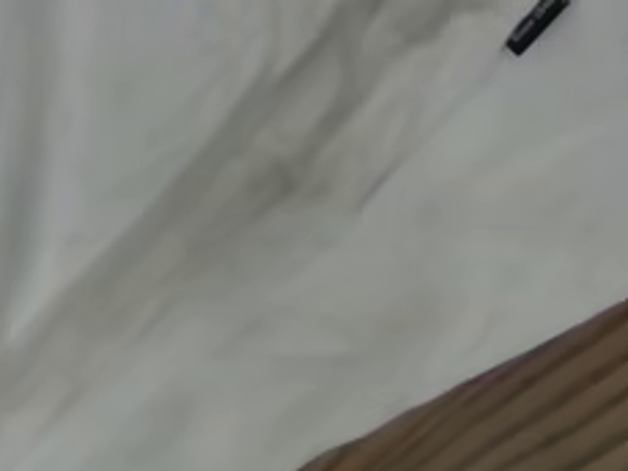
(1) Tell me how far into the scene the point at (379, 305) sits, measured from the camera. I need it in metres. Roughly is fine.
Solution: Approx. 0.24 metres.
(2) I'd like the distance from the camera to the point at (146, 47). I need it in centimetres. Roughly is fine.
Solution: Approx. 24 centimetres.
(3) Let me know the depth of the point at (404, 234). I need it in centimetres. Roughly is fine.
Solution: Approx. 23 centimetres.
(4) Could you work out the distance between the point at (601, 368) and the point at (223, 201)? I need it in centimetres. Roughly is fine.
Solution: Approx. 11 centimetres.
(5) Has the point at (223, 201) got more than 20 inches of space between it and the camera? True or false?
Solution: False.
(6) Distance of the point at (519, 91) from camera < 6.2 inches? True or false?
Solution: False.
